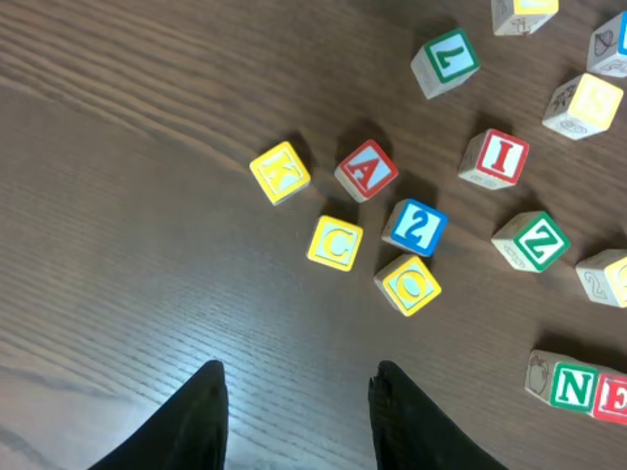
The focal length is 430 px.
Question: To widen the gap between the blue-framed block at (406,235) and the yellow block at (280,170) by moving only the yellow block at (280,170), should it be shoved left or right in the image?
Answer: Left.

Question: If the blue-framed block at (406,235) is nudged a bit to the left in the camera view, does the horizontal gap between it and the yellow block at (280,170) shrink?
Answer: Yes.

Question: Suppose a grasp at the current spot misses the green-faced cube at (444,64). Seen from the camera, which side of the empty grasp is the green-faced cube at (444,64) on, left or right?
Answer: Right.

Question: In a list sorted by decreasing x-coordinate, would an object exactly at the image centre come after or before the green-faced cube at (444,64)?
Answer: After.

Question: Counting pixel rows from the top of the image, which of the green-faced cube at (444,64) or the yellow block at (280,170) has the lower row index?
Answer: The green-faced cube.

